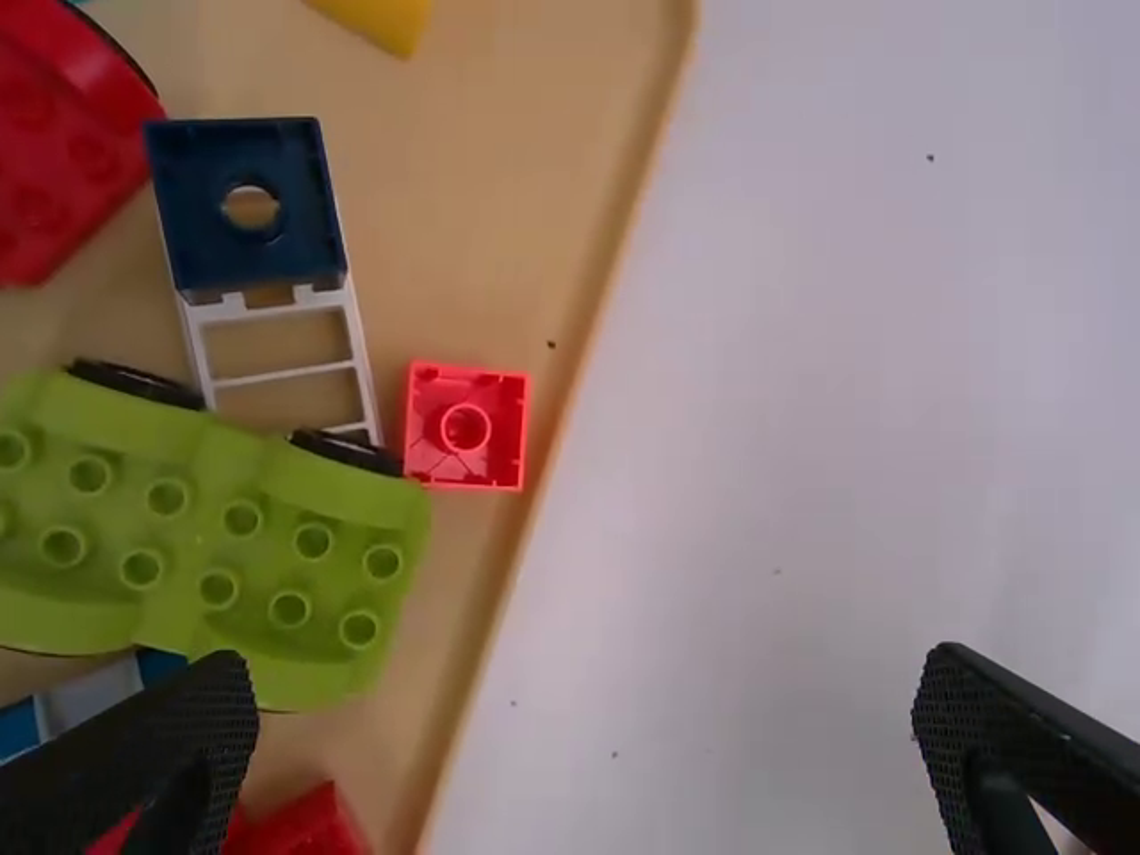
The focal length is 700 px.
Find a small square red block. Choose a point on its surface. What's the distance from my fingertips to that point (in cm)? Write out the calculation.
Where the fingertips would meet: at (588, 686), depth ≈ 9.5 cm
Small square red block: at (464, 428), depth ≈ 18.6 cm
Forward = object depth - fingertip depth = 18.6 - 9.5 = 9.1 cm
Right of the fingertips ≈ -3.3 cm
Down from the fingertips ≈ -3.6 cm
Total distance = √(forward² + right² + down²) = √(9.1² + (-3.3)² + (-3.6)²) = 10.3 cm
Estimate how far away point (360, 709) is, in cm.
19.3
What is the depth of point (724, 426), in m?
0.241
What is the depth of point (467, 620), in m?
0.203
